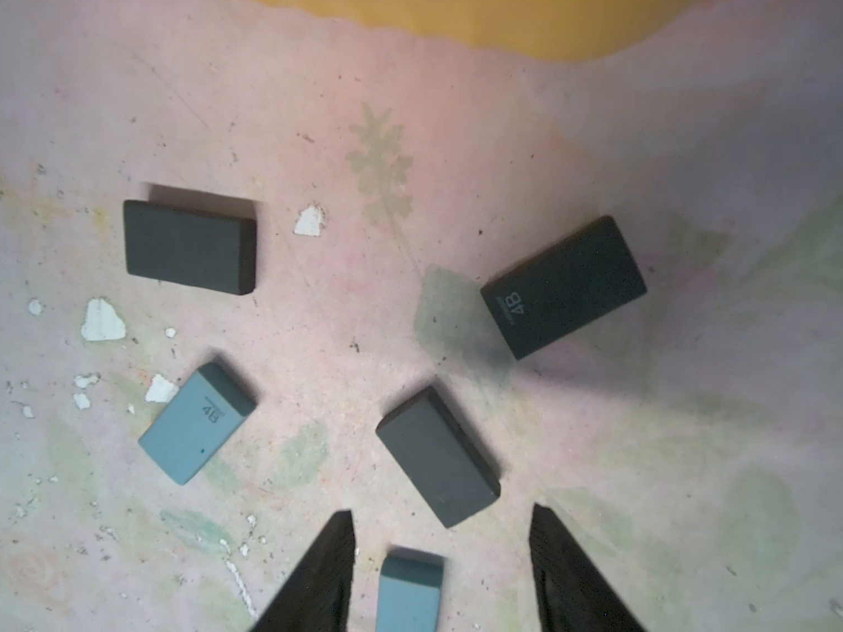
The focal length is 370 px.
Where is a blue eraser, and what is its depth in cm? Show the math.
Pixel: (409, 591)
Endpoints: (378, 590), (441, 594)
Span in the image = sqrt((441 - 378)**2 + (594 - 590)**2) = 63 px
Real span ~ 2.5 cm
Distance = focal length * real span / span in the image = 370 * 2.5 / 63 = 14.7 cm
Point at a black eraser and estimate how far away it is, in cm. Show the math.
Pixel: (437, 464)
Endpoints: (400, 403), (479, 510)
Span in the image = sqrt((479 - 400)**2 + (510 - 403)**2) = 133 px
Real span ~ 4.6 cm
Distance = focal length * real span / span in the image = 370 * 4.6 / 133 = 12.8 cm
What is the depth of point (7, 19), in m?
0.135
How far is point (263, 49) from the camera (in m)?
0.123
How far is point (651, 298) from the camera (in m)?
0.121
